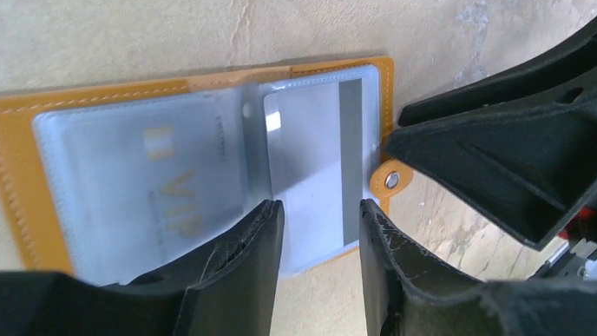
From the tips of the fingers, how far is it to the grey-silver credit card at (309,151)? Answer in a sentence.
From the end effector fingertips to the grey-silver credit card at (309,151) it is 2.7 cm.

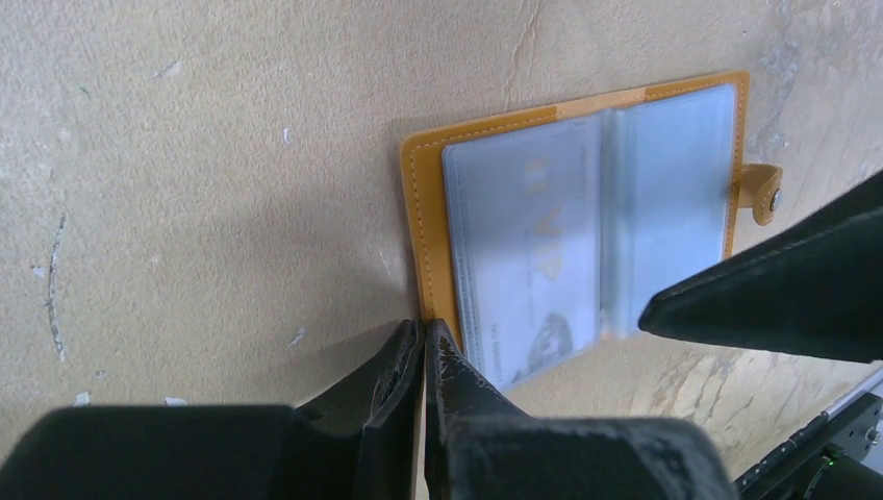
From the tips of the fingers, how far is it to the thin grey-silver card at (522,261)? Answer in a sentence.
From the end effector fingertips to the thin grey-silver card at (522,261) it is 4.1 cm.

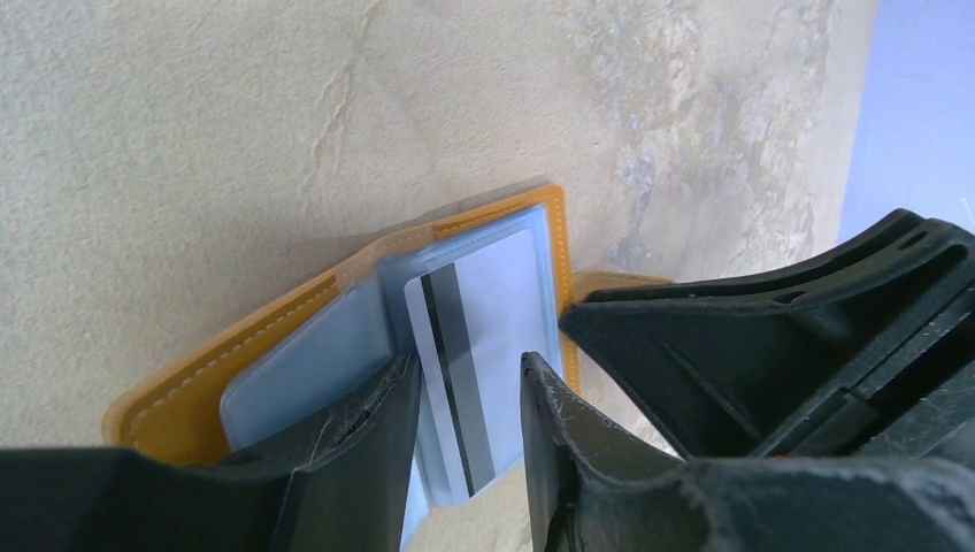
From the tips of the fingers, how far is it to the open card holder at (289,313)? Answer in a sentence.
From the end effector fingertips to the open card holder at (289,313) it is 5.3 cm.

